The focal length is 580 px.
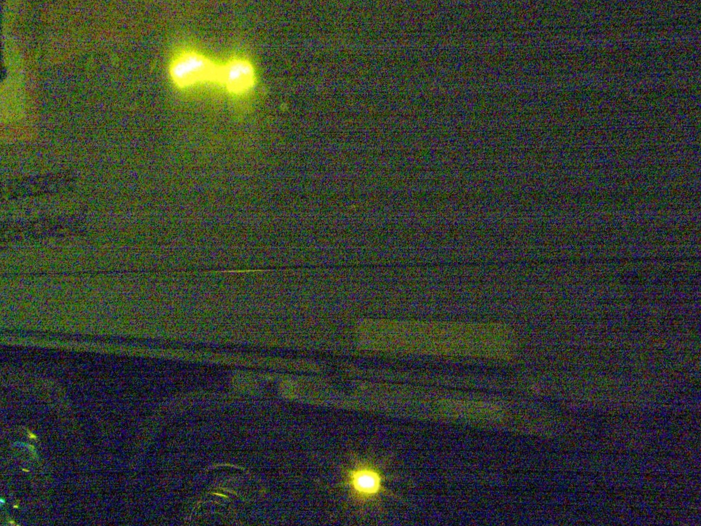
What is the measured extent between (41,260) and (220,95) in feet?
4.10

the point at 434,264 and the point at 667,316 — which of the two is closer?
the point at 667,316

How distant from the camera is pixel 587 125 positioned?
4.48 feet

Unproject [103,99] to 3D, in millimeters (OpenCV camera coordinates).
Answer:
(-1042, -661, 2492)

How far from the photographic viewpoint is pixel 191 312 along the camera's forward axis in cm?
219

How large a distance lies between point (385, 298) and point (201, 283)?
0.86m

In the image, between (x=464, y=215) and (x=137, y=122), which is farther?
(x=137, y=122)

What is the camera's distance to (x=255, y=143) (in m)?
2.03

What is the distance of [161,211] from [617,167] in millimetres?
1641

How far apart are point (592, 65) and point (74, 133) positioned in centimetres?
216

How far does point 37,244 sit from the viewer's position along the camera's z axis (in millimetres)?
2725

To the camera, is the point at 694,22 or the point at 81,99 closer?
the point at 694,22

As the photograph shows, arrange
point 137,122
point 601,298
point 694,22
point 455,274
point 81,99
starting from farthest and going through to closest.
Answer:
point 81,99, point 137,122, point 455,274, point 601,298, point 694,22

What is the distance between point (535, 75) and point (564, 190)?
284 millimetres

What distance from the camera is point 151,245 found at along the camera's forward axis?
2.30 m

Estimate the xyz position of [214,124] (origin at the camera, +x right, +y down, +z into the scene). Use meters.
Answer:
(-0.50, -0.49, 2.17)

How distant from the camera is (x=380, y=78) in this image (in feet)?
5.96

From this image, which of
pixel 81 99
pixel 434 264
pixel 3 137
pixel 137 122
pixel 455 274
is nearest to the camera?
pixel 455 274

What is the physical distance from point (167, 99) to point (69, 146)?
0.62m

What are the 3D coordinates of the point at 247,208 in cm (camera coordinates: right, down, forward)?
(-36, -18, 206)

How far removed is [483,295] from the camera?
161cm

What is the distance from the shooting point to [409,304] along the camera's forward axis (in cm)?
172

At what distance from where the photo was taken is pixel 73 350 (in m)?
2.63
